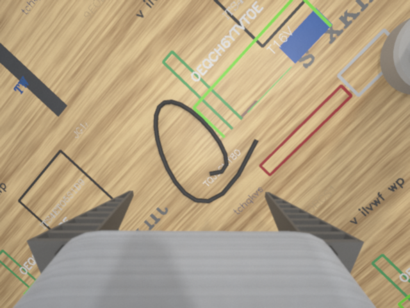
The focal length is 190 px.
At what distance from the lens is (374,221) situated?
24.5cm

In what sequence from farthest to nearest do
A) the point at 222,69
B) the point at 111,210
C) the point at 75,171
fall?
the point at 75,171, the point at 222,69, the point at 111,210

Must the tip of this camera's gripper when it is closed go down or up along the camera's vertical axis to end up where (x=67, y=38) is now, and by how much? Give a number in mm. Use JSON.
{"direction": "up", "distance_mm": 181}

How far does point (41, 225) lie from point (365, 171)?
0.455 meters

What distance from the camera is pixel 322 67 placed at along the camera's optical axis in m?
0.230

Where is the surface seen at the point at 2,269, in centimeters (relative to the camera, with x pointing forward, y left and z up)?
(28.6, 31.0, -17.6)

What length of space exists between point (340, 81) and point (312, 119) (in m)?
0.056

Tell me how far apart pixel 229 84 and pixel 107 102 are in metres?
0.163

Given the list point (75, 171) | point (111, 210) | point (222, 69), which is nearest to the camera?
point (111, 210)

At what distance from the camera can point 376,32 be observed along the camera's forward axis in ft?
0.731

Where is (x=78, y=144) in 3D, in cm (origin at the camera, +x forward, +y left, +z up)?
(25.9, 17.5, 1.4)

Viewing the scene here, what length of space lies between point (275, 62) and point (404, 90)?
15.5 centimetres

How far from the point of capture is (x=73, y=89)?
25.1 cm

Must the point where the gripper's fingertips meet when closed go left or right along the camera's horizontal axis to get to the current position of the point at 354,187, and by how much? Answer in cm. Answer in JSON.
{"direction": "right", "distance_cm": 19.8}

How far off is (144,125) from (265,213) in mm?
202

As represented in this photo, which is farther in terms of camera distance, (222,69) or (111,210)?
(222,69)

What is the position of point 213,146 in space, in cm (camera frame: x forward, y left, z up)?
(24.8, -1.1, 1.0)

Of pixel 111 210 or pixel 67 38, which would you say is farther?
pixel 67 38

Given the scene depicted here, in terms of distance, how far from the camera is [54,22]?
0.244 m

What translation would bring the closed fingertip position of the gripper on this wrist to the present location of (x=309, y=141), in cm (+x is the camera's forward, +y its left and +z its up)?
(9.5, -13.8, 4.8)

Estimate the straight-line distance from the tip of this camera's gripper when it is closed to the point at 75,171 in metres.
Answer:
0.214

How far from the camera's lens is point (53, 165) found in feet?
0.867

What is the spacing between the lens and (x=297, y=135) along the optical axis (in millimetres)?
240

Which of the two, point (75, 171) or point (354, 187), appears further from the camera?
point (75, 171)

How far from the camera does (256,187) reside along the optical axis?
25.0cm

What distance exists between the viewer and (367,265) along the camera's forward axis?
252 millimetres

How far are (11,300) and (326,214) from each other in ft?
1.598
